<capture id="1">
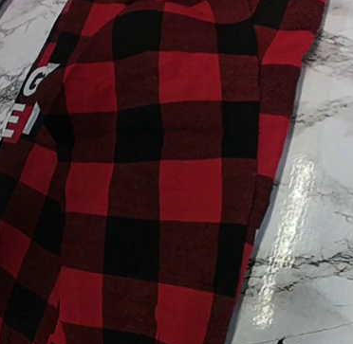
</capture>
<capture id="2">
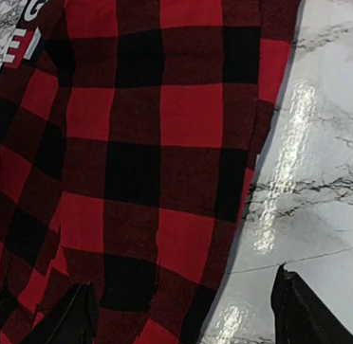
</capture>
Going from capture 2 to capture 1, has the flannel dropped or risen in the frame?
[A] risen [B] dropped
B
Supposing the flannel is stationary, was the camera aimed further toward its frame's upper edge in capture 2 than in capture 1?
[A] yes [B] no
B
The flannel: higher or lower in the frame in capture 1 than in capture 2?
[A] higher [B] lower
B
